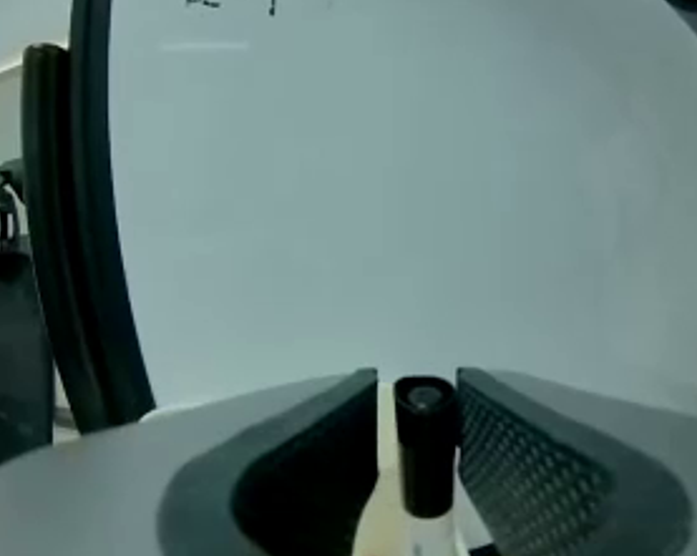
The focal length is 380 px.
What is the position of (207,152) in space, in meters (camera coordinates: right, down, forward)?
(-0.062, -0.052, 0.156)

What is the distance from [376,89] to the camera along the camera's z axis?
0.15 meters

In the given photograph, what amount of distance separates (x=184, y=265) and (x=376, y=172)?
0.09m

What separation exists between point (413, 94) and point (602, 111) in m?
0.11

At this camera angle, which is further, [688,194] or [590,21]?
[688,194]

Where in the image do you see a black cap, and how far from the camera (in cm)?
(421, 439), 10.1 cm

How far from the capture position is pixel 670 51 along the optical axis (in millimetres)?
154

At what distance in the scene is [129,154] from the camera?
15.3 cm

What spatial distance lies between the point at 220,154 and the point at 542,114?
0.16 metres

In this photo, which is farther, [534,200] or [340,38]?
[534,200]

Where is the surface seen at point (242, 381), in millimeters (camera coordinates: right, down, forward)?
(-50, 49, 184)

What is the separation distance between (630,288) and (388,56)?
0.19 m

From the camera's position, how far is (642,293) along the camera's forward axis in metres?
0.19

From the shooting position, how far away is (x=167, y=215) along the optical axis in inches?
6.35

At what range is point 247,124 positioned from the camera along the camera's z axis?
6.06 inches

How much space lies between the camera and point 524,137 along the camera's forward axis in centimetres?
16.4

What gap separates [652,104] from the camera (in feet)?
0.53
